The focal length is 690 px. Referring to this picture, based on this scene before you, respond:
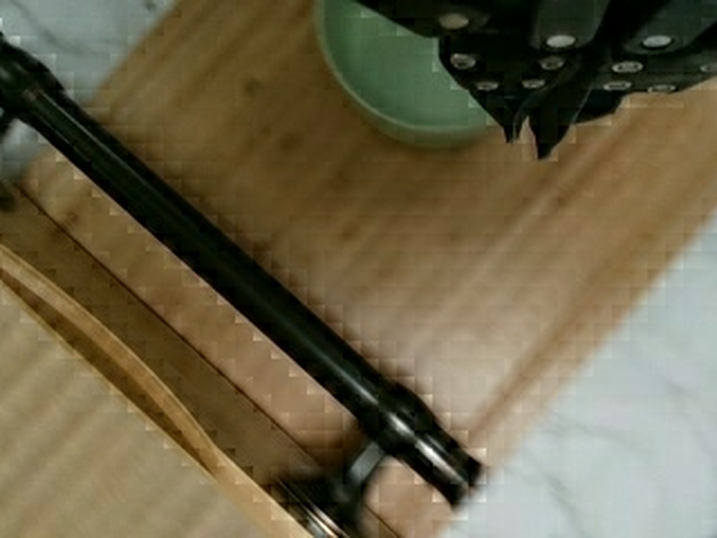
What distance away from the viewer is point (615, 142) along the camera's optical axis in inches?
14.62

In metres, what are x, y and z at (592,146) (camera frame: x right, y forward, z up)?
(0.128, 0.372, 0.067)

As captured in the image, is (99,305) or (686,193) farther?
(686,193)

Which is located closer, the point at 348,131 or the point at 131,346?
the point at 131,346

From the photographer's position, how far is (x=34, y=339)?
372 mm

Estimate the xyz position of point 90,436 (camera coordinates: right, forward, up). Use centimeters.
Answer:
(-13.7, 36.5, -8.5)

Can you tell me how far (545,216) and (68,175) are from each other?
0.861 ft

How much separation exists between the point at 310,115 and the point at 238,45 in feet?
0.187

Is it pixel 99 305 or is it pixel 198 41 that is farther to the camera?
pixel 198 41

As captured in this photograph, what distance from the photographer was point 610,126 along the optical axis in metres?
0.372

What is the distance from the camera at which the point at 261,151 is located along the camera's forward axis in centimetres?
38.6

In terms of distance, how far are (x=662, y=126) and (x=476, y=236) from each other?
0.390 feet

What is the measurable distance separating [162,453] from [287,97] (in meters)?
0.201

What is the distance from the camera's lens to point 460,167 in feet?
1.236

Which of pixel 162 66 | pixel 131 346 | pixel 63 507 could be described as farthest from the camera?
pixel 162 66

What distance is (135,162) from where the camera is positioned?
32.1 centimetres

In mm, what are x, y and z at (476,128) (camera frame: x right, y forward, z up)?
(57, 330, 68)

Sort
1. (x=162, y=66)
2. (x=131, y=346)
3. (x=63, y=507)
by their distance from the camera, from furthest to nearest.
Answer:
(x=162, y=66)
(x=63, y=507)
(x=131, y=346)

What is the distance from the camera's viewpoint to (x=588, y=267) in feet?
1.200

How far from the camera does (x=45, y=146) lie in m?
0.393

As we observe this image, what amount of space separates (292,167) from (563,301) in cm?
16.5

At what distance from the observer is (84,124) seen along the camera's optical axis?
0.323 m

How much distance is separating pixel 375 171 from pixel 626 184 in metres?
0.137
